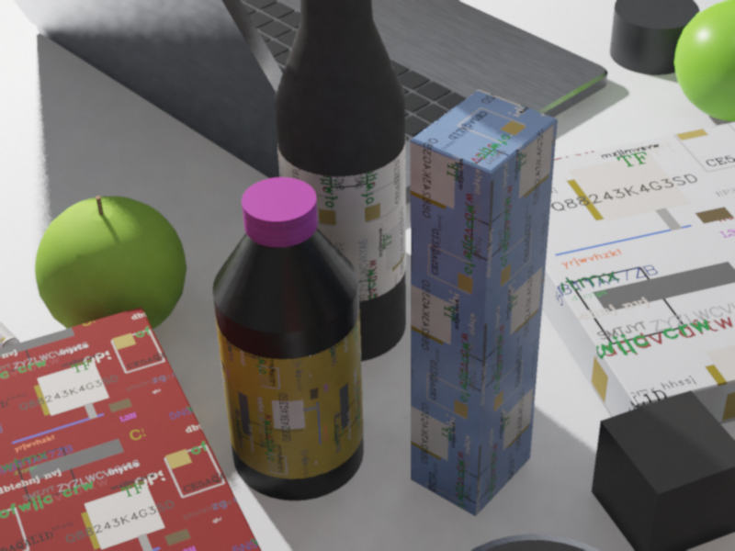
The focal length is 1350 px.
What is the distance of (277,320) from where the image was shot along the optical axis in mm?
546

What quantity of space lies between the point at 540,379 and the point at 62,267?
24.1 centimetres

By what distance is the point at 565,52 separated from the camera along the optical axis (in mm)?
892

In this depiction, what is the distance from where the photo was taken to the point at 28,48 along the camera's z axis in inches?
36.84

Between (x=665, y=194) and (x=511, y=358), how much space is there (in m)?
0.219

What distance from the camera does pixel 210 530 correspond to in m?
0.539

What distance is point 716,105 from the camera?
0.818m

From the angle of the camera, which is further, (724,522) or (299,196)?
(724,522)

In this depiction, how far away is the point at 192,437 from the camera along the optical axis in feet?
1.898

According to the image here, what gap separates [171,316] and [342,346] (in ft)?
0.569

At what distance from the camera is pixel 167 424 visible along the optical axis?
0.585 meters

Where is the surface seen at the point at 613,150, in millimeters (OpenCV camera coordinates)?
(141, -72, 773)

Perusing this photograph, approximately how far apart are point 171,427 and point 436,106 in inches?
13.21

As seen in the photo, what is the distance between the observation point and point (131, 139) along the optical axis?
844mm

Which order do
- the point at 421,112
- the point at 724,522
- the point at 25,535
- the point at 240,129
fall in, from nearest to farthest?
the point at 25,535 → the point at 724,522 → the point at 240,129 → the point at 421,112

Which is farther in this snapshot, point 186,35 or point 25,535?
point 186,35

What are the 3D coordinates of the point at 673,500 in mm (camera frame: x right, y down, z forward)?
(127, 93, 557)
